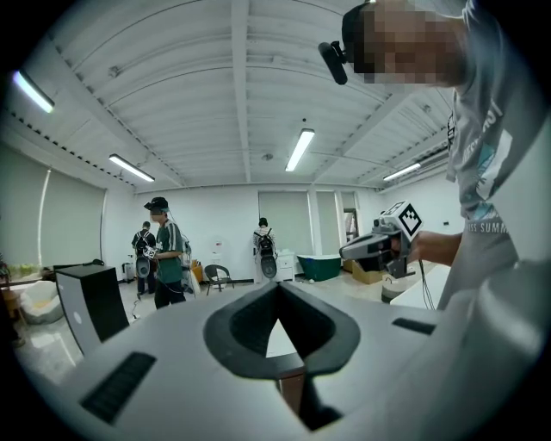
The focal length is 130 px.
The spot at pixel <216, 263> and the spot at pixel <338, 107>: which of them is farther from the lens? Looks like the spot at pixel <216, 263>.
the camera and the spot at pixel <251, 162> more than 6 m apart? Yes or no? no
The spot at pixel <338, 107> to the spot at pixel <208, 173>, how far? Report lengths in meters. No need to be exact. Roughly 3.0 m.
